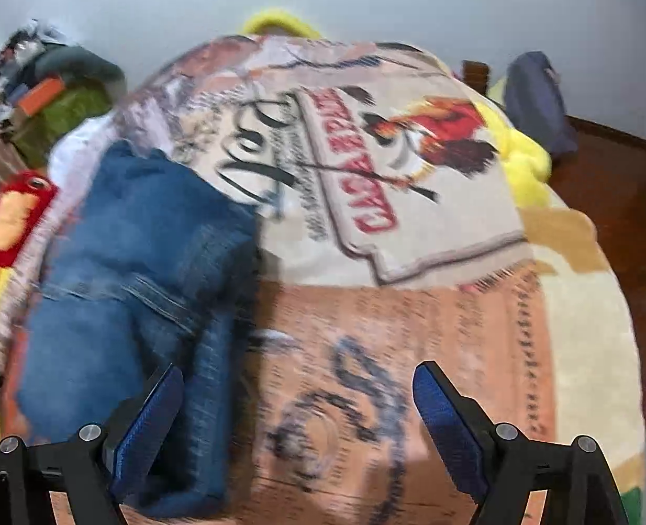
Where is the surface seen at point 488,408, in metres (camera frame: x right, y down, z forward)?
(0.113, 0.096, 0.180)

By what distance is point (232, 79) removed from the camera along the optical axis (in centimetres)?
50.0

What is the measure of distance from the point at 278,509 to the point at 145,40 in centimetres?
177.9

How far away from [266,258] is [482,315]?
0.184m

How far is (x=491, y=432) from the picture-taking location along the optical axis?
68 mm

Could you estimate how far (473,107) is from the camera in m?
0.376

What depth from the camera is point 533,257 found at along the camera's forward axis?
0.241 metres

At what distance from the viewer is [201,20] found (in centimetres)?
107.0

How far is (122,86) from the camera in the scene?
52.27 inches

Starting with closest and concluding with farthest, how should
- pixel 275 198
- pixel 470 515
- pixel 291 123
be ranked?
pixel 470 515 → pixel 275 198 → pixel 291 123

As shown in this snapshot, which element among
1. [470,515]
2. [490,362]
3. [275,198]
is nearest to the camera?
[470,515]

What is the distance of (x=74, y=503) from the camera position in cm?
3.5

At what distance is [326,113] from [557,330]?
0.325 metres

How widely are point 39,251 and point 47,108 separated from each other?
1.199 metres

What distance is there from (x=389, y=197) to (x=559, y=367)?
21.2 centimetres

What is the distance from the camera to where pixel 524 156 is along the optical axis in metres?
0.323

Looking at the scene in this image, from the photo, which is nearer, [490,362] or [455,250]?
[490,362]

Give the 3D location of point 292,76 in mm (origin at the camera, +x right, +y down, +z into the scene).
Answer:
(-45, -319, 484)

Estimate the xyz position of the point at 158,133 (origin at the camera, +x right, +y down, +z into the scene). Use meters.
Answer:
(-0.301, -0.246, 0.513)

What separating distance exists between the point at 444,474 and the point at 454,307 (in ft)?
0.401

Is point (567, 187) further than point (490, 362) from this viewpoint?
Yes

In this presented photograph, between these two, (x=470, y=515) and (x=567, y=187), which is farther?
(x=567, y=187)

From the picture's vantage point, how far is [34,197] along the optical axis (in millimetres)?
497
